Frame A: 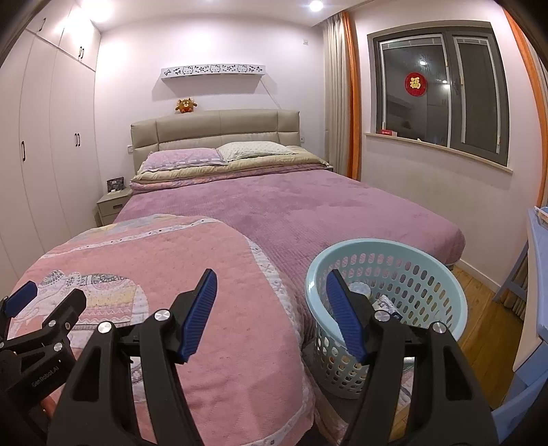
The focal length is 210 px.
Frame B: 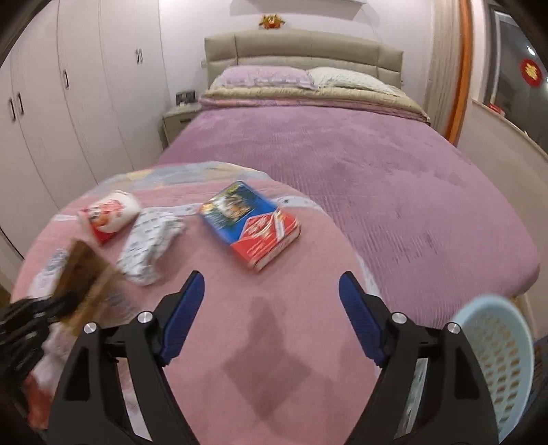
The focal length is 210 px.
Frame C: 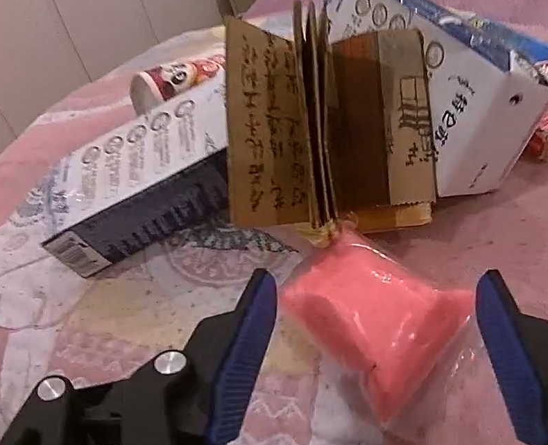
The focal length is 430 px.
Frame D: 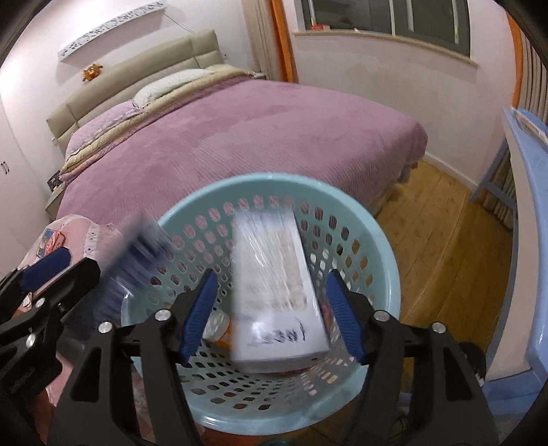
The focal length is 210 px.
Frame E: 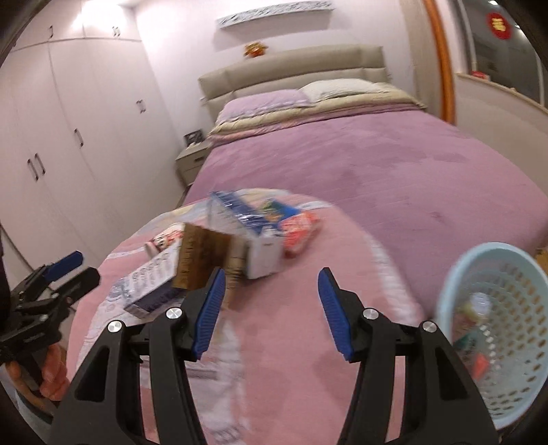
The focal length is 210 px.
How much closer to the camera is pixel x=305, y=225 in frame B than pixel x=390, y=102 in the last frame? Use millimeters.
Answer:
1051 millimeters
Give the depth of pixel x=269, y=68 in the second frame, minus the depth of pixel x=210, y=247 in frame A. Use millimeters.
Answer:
961 millimeters
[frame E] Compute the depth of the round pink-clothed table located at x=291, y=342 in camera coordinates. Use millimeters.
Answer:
182 millimeters
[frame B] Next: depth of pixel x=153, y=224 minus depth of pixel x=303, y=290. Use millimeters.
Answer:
42 millimeters
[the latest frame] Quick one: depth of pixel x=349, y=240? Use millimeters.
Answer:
253 millimeters
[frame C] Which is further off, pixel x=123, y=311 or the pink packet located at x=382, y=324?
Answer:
pixel x=123, y=311
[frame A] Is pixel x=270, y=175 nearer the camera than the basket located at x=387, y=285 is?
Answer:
nope
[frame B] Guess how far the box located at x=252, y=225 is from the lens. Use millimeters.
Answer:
192 millimeters
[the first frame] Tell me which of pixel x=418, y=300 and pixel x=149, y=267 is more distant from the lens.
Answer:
pixel x=418, y=300
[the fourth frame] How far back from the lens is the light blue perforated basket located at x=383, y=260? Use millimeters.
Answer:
163 millimeters
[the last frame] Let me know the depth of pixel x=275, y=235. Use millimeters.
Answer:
219 millimeters
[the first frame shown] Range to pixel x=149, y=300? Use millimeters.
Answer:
224 millimeters
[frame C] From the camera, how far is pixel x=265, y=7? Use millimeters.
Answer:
904 millimeters
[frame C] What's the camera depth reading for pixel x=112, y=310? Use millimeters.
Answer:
201 millimeters
